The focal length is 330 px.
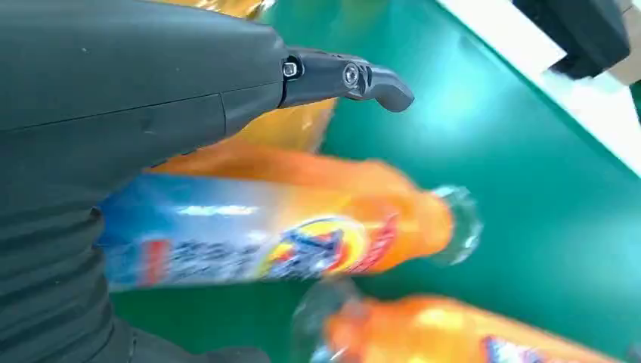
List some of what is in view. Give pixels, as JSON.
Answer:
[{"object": "blue label", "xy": [288, 227]}]

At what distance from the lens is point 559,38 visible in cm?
53.8

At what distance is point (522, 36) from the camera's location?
498mm
